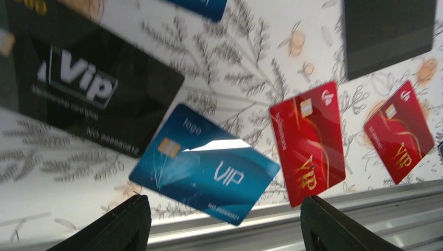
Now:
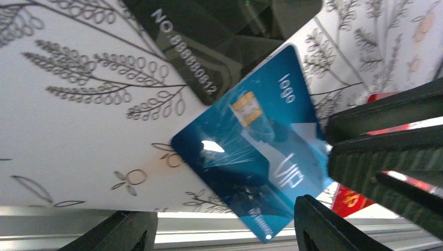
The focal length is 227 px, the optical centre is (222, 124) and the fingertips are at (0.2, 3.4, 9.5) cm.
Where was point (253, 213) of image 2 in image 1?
[212, 206]
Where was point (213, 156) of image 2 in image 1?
[160, 180]
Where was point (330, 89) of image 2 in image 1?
[227, 118]
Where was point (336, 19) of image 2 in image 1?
[202, 80]
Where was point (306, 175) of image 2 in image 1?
[245, 172]
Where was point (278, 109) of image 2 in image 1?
[192, 140]
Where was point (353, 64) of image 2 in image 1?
[239, 95]
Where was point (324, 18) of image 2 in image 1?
[191, 84]
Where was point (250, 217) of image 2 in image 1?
[212, 209]
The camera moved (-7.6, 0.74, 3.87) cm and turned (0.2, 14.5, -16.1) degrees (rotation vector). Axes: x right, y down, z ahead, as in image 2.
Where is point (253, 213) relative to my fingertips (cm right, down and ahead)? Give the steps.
In image 1: (212, 206)
Lens distortion: small
Without the rotation = (212, 206) rotated by (-0.2, -14.5, 16.1) degrees = (129, 197)
Disparity in x = 129 - 253 = -124 px
Pixels from centre = 129 - 222 = -93 px
Depth = (focal length × move right - pixels from centre × move ahead) / disparity = (227 × (-7.6) - (-93) × 3.87) / (-124) = (-1725.2 - (-359.91)) / (-124) = -1365.29 / (-124) = 11.0 cm
Right of the camera = (x - centre x) × depth / focal length = (253 - 222) × 11.0 / 227 = 1.5 cm
Down from the camera = (y - centre y) × depth / focal length = (213 - 124) × 11.0 / 227 = 4.3 cm
Offset = (right, down, depth) - fingertips = (1.5, 4.3, 11.0) - (0.2, 3.4, 9.5) = (1.3, 0.9, 1.5) cm
Between the fingers? maybe
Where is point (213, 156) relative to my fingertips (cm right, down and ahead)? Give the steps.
In image 1: (160, 180)
Lens distortion: small
Without the rotation = (160, 180) rotated by (-0.2, -14.5, 16.1) degrees = (77, 157)
Disparity in x = 77 - 213 = -136 px
Pixels from centre = 77 - 222 = -145 px
Depth = (focal length × move right - pixels from centre × move ahead) / disparity = (227 × (-7.6) - (-145) × 3.87) / (-136) = (-1725.2 - (-561.15)) / (-136) = -1164.05 / (-136) = 8.6 cm
Right of the camera = (x - centre x) × depth / focal length = (213 - 222) × 8.6 / 227 = -0.3 cm
Down from the camera = (y - centre y) × depth / focal length = (156 - 124) × 8.6 / 227 = 1.2 cm
Offset = (right, down, depth) - fingertips = (-0.3, 1.2, 8.6) - (0.2, 3.4, 9.5) = (-0.5, -2.2, -0.9) cm
Between the fingers? no
